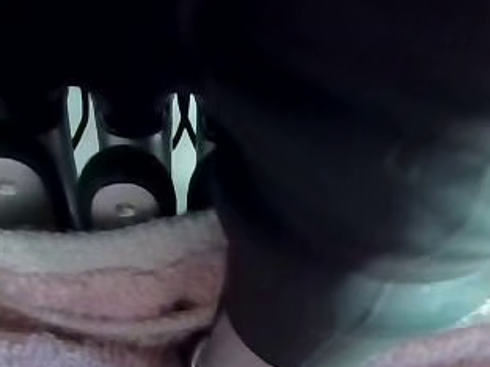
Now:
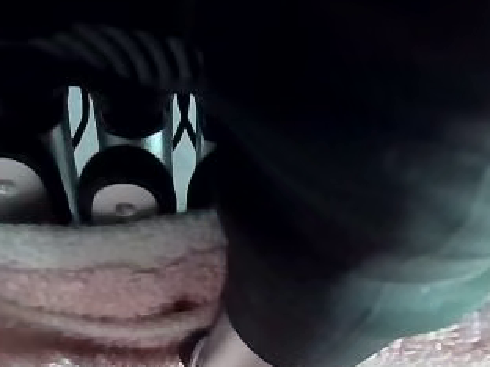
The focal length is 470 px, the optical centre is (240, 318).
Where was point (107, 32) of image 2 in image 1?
on the gripper
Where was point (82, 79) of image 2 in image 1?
on the gripper
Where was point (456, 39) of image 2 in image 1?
on the gripper
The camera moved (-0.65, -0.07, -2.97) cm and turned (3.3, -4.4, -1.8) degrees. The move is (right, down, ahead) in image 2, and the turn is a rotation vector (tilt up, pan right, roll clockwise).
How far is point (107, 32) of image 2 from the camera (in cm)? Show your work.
Same point in image 1: it moves with the camera, so can't triangulate
Depth ≈ 6.7 cm
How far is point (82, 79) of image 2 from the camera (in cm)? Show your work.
Same point in image 1: it moves with the camera, so can't triangulate
Depth ≈ 8.1 cm
